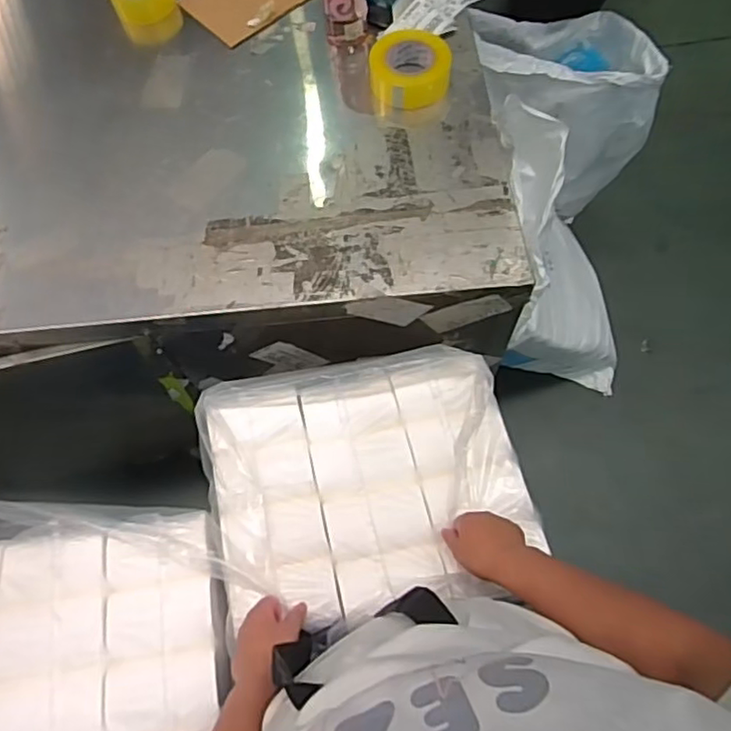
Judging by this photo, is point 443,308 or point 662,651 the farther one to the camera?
point 443,308

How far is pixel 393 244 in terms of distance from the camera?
2.926 ft

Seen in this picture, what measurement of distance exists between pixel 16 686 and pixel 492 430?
0.628 m

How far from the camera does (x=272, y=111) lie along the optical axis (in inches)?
39.74

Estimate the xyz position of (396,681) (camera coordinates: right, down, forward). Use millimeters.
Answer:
(16, 168, 363)

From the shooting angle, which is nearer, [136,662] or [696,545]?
[136,662]

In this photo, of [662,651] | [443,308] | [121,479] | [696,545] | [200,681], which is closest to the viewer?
[662,651]

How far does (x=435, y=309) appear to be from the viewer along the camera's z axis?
0.924 meters

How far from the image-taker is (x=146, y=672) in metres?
0.747

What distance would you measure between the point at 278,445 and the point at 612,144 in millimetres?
991

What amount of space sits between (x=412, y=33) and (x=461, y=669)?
92.5 cm

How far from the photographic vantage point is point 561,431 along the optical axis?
64.44 inches

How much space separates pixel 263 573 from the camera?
2.515 ft

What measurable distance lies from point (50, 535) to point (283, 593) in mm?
299

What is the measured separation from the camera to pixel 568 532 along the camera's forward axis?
1662 mm

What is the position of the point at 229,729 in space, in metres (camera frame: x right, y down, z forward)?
(-0.121, 0.316, 0.593)

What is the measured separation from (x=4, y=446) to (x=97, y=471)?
20.1cm

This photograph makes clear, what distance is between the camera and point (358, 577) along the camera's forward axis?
2.536 ft

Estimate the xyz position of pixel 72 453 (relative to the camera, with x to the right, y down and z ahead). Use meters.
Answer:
(-0.651, 0.188, 1.388)

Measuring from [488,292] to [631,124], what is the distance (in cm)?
65.4

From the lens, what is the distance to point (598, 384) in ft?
5.097

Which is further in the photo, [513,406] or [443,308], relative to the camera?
[513,406]

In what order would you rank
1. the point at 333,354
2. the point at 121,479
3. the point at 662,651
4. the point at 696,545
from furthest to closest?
the point at 696,545 → the point at 121,479 → the point at 333,354 → the point at 662,651
